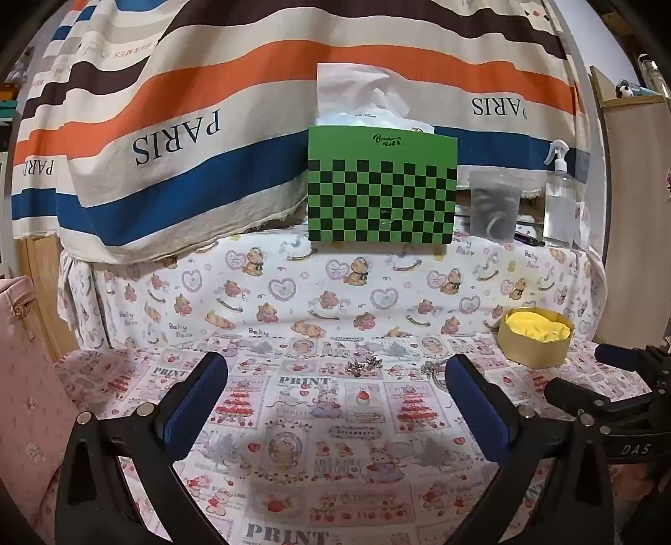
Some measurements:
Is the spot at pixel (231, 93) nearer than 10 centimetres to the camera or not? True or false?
False.
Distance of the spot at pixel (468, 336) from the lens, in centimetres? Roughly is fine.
34
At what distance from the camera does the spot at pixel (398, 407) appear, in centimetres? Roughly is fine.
22
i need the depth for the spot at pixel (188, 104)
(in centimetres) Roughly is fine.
23
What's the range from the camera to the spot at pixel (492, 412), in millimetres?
62
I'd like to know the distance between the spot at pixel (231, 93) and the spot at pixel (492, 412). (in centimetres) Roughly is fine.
37
